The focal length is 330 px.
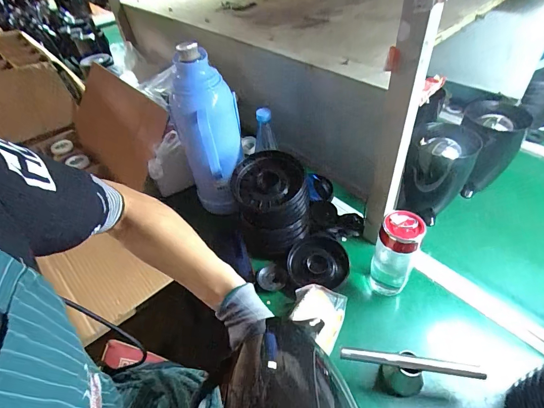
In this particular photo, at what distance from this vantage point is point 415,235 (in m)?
0.517

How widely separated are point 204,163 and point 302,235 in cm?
26.4

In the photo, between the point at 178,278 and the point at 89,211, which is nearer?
the point at 89,211

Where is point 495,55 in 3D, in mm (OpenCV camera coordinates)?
(612, -408, 906)

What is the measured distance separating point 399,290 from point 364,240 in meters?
0.141

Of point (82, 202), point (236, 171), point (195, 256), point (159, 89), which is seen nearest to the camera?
point (82, 202)

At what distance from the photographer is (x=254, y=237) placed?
69.2cm

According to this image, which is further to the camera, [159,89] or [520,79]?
[520,79]

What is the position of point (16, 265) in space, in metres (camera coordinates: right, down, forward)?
(-0.179, 0.043, 0.231)

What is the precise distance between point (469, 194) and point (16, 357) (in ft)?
2.936

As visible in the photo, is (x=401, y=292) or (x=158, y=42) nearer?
(x=401, y=292)

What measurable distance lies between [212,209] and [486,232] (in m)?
0.662

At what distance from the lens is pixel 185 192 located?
817mm

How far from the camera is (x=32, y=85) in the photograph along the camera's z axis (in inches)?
39.72

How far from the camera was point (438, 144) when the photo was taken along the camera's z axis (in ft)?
2.319

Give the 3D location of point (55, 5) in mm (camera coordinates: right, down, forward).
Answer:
(-1109, -1018, 1691)

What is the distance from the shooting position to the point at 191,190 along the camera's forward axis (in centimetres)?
80.7

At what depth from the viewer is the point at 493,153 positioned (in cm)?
76.4

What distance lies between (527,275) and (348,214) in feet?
1.270

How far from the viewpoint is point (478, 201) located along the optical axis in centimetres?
81.5

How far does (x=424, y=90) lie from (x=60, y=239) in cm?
53.0

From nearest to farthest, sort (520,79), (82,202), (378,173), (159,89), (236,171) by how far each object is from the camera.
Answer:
(82,202) → (236,171) → (378,173) → (159,89) → (520,79)

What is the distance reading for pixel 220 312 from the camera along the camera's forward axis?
414 mm
